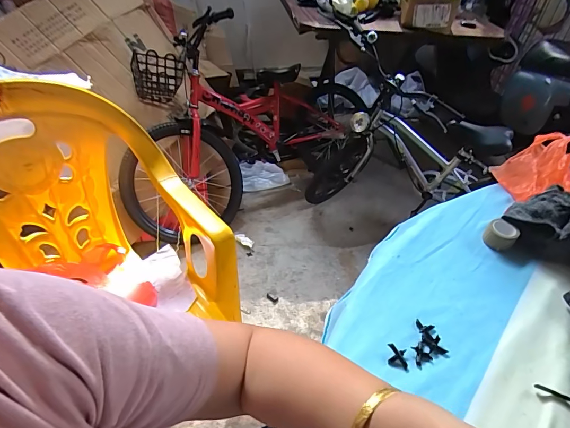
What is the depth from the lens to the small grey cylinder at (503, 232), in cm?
47.8
